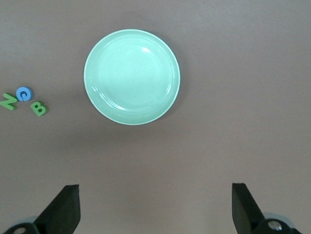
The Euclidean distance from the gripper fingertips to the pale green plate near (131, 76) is 41.1 cm.
